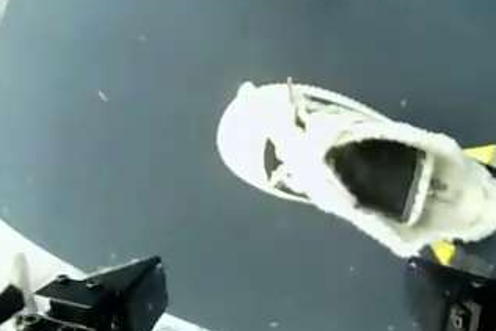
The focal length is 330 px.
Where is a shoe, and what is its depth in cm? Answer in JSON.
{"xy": [303, 143], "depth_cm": 23.1}
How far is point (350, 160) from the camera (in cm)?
23.9
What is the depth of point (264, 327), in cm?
31.4
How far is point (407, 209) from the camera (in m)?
0.228
